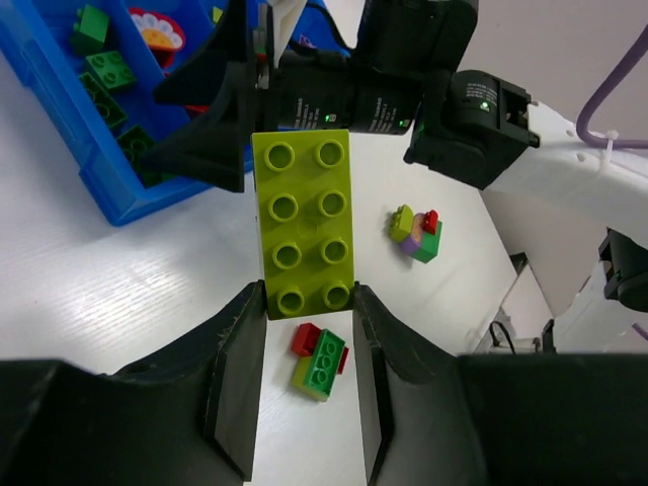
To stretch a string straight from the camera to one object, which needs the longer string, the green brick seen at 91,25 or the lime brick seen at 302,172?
The green brick.
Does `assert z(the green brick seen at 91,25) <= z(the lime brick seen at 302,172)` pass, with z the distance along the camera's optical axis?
No.
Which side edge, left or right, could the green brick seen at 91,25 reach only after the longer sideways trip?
Right.
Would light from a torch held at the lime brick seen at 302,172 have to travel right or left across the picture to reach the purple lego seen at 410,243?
Right.
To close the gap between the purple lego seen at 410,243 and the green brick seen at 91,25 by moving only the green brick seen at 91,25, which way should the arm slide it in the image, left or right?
Right.
